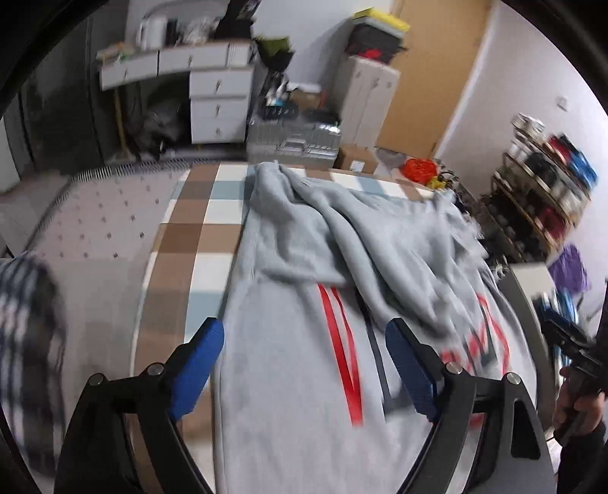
- excess range of the checked bed cover at pixel <182, 243> relative to the grey sweatshirt at pixel <288, 380>: 6.4 cm.
- viewer distance to the surface at <157, 337>: 18.1 cm.
- Euclidean distance the surface at <379, 263> to the grey sweatshirt at pixel <288, 380>: 15.0 cm.
